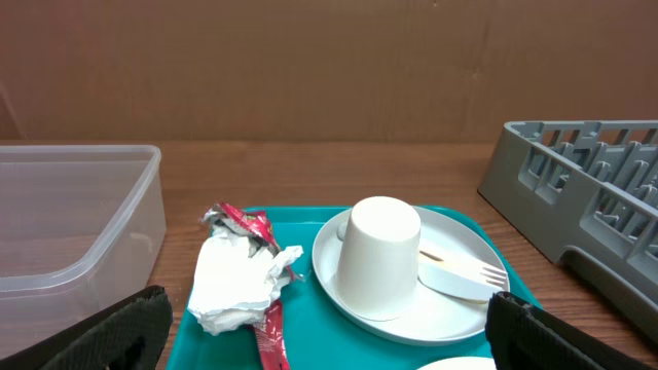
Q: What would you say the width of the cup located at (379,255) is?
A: 61mm
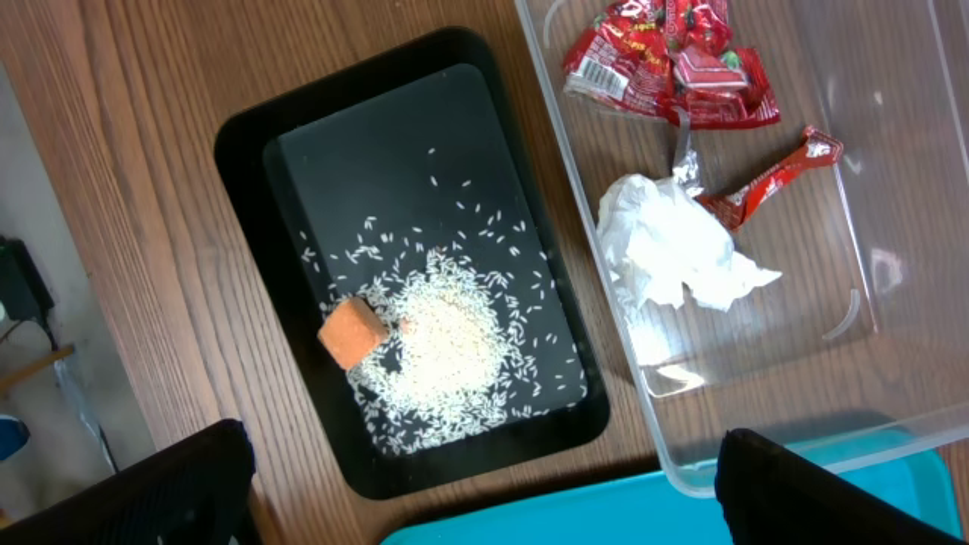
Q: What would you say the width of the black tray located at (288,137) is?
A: 189mm
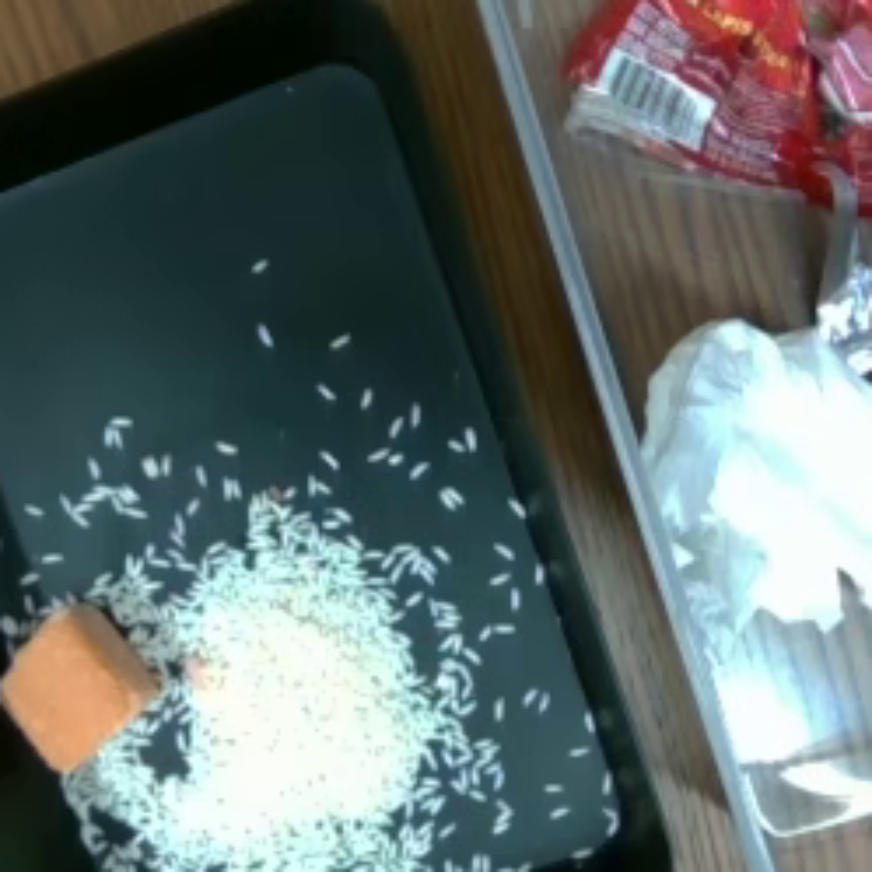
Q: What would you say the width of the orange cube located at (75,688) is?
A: 41mm
